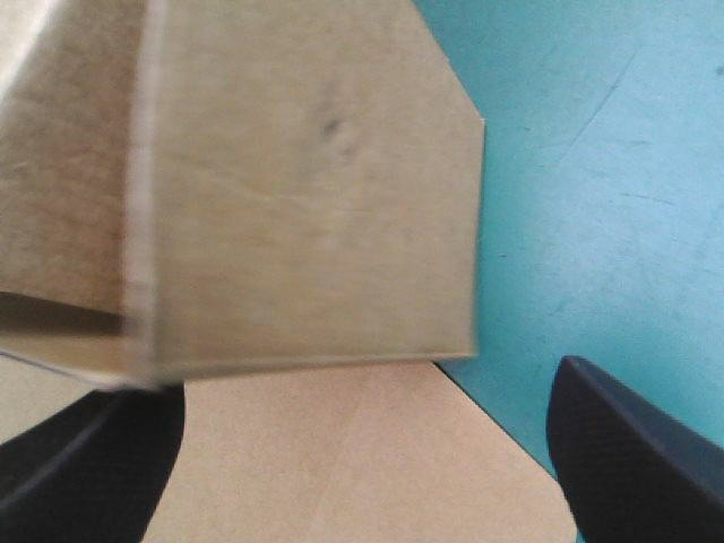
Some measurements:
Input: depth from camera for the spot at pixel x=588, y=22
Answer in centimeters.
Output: 23.4
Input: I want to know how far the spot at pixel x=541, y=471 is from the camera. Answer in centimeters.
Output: 21.9
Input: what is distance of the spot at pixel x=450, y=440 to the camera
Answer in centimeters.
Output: 23.3
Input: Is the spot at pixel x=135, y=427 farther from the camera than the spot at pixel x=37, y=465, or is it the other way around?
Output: spot at pixel x=135, y=427
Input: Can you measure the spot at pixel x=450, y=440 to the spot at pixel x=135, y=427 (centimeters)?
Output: 16.3
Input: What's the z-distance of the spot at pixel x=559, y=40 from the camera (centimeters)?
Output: 23.8
